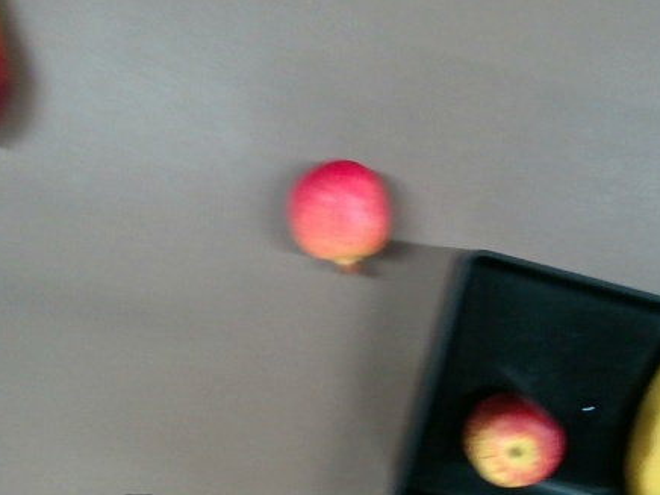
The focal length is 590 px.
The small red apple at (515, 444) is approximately 77 mm in width.
